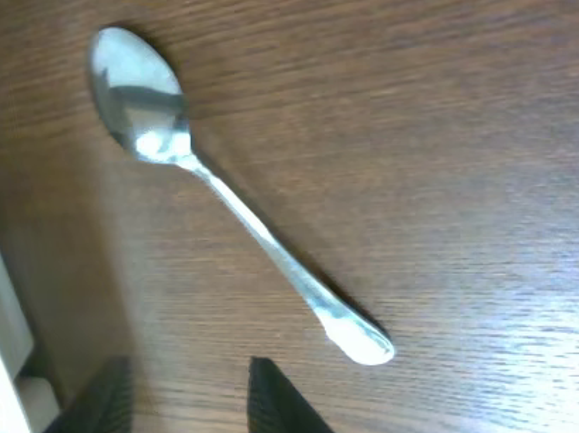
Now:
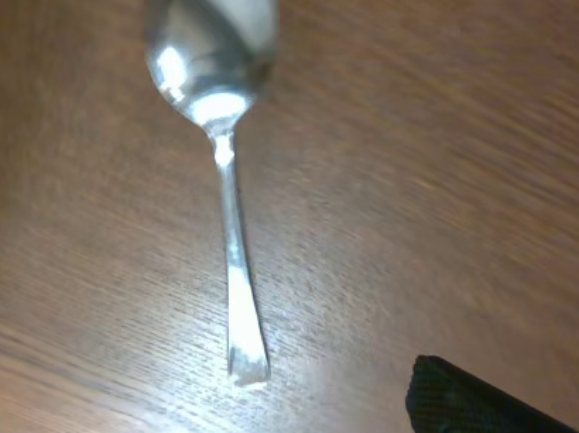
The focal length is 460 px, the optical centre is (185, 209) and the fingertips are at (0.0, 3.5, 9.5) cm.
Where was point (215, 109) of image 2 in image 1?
[176, 148]
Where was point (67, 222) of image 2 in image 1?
[154, 281]
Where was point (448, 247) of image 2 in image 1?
[459, 129]
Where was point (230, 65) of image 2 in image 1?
[173, 115]
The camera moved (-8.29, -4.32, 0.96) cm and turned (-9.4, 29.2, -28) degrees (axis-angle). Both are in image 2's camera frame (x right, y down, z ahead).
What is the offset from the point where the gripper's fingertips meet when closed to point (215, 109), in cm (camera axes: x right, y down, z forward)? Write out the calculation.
Same point in image 1: (176, 148)
Lens distortion: small
Without the rotation = (176, 148) rotated by (9.4, -29.2, 28) degrees = (-20, -4)
Shift in x = -20 - 215 = -235 px
Pixels from centre = -20 - 185 = -205 px
Depth = (focal length * move right - pixels from centre * move ahead) / shift = (460 * (-8.29) - (-205) * 0.96) / (-235) = (-3813.4 - (-196.8)) / (-235) = -3616.6 / (-235) = 15.4 cm
Right of the camera = (x - centre x) * depth / focal length = (215 - 185) * 15.4 / 460 = 1.0 cm
Down from the camera = (y - centre y) * depth / focal length = (109 - 209) * 15.4 / 460 = -3.3 cm
From the fingertips = (right, down, depth) - fingertips = (1.0, -3.3, 15.4) - (0.0, 3.5, 9.5) = (1.0, -6.8, 5.9) cm
Between the fingers? no
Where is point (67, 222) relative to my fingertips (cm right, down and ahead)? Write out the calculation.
Same point in image 1: (154, 281)
Lens distortion: small
Without the rotation = (154, 281) rotated by (9.4, -29.2, 28) degrees = (-121, 121)
Shift in x = -121 - 67 = -188 px
Pixels from centre = -121 - 185 = -306 px
Depth = (focal length * move right - pixels from centre * move ahead) / shift = (460 * (-8.29) - (-306) * 0.96) / (-188) = (-3813.4 - (-293.76)) / (-188) = -3519.64 / (-188) = 18.7 cm
Right of the camera = (x - centre x) * depth / focal length = (67 - 185) * 18.7 / 460 = -4.8 cm
Down from the camera = (y - centre y) * depth / focal length = (222 - 209) * 18.7 / 460 = 0.5 cm
From the fingertips = (right, down, depth) - fingertips = (-4.8, 0.5, 18.7) - (0.0, 3.5, 9.5) = (-4.8, -3.0, 9.2) cm
Between the fingers? no
